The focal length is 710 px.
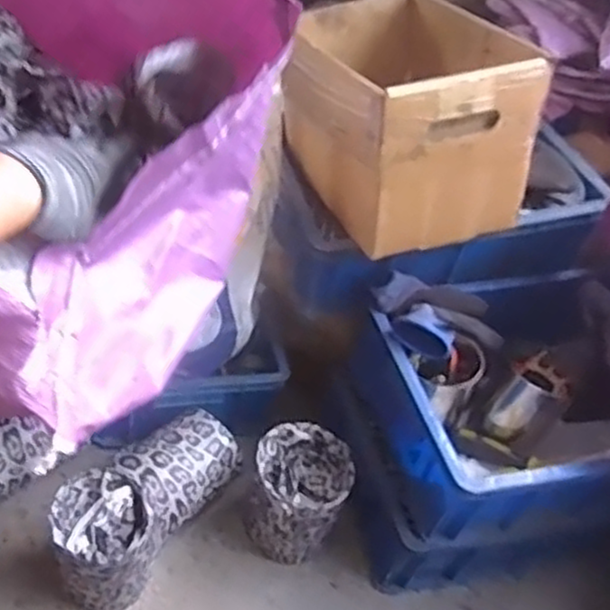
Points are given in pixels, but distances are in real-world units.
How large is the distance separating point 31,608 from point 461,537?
541 millimetres

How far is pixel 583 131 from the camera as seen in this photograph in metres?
1.20

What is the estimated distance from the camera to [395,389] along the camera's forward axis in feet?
3.20

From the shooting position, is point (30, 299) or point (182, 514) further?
point (182, 514)

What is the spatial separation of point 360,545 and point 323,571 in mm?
60

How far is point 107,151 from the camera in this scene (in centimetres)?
63.0

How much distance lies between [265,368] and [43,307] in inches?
20.73

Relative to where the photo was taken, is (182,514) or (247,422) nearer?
(182,514)

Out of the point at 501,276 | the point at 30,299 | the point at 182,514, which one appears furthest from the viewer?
the point at 501,276

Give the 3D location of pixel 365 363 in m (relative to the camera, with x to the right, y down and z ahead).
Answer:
(0.072, 0.082, 1.019)

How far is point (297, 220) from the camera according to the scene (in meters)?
0.92

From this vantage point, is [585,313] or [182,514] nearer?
[182,514]

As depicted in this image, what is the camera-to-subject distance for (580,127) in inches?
47.24

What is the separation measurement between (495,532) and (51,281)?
0.64 meters

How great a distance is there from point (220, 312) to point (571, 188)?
47.4 cm

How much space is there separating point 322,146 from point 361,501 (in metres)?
0.47

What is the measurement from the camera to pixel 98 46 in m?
0.76

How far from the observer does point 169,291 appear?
0.68 meters

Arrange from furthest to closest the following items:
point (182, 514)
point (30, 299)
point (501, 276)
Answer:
point (501, 276) > point (182, 514) > point (30, 299)

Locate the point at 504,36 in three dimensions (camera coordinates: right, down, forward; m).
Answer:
(0.213, -0.303, 0.890)

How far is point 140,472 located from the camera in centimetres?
90.8

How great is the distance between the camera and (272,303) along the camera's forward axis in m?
1.12

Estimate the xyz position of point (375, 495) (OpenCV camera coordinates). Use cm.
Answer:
(8.4, 25.7, 99.4)
